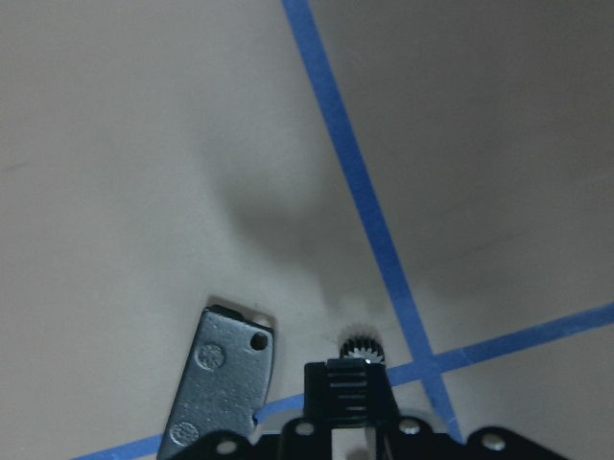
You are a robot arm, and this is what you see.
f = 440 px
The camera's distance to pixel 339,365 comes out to 0.155 metres.
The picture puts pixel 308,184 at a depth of 0.198 metres.
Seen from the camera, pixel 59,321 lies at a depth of 0.220 metres.
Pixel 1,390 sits 0.231 metres from the camera.
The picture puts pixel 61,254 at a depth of 0.212 metres.
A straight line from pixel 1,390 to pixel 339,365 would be 0.191 metres long.
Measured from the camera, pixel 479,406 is 0.219 metres away.
